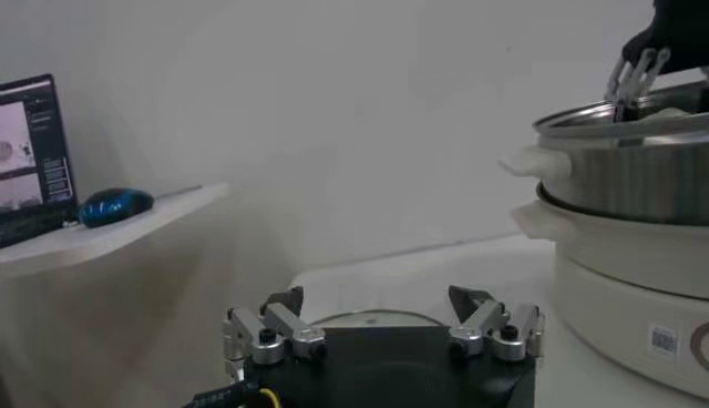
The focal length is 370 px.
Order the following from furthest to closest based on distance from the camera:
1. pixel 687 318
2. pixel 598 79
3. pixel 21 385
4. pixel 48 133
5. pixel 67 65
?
pixel 21 385 > pixel 67 65 > pixel 48 133 > pixel 598 79 > pixel 687 318

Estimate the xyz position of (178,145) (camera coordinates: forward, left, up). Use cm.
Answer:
(71.0, 35.1, 12.0)

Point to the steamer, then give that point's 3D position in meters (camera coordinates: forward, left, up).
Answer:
(632, 166), at (0.259, -0.197, 0.029)

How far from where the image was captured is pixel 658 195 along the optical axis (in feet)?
0.820

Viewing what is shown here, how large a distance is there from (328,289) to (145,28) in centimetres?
58.3

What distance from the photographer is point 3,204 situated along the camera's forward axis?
2.153ft

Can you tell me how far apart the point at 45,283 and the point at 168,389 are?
36.8 centimetres

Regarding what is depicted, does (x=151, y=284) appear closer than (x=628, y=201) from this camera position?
No

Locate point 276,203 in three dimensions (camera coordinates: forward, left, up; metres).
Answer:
(0.714, 0.160, 0.008)

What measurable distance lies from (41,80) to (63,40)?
0.322 feet

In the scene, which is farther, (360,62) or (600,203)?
(360,62)

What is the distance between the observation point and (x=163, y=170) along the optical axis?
2.379 ft

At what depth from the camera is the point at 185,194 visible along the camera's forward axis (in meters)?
0.575

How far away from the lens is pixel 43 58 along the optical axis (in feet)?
2.304

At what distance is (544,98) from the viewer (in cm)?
61.3

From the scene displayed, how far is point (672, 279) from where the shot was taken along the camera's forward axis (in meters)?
0.261

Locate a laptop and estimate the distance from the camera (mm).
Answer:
(28, 155), 652 mm

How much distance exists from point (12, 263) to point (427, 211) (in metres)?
0.570

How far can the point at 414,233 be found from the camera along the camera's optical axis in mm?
698
